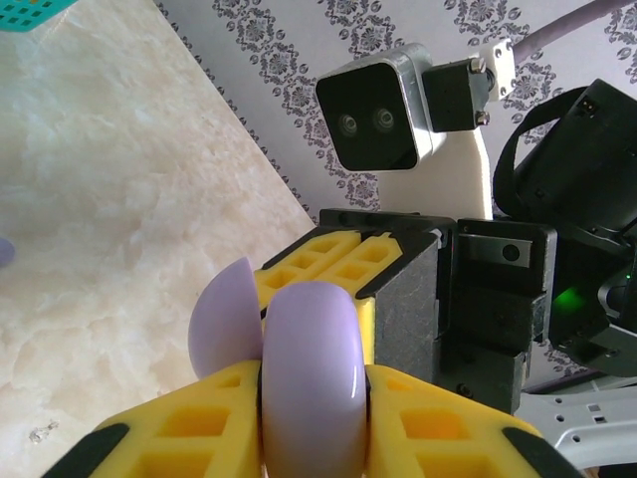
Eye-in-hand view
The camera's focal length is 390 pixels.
Operator: To center the lilac charging case at pixel x=311, y=329 on the gripper's axis, what sideways and vertical motion is required?
Robot: Left by 0.0 in; up by 1.0 in
Operator: depth from camera for the lilac charging case at pixel x=311, y=329
Robot: 2.9 in
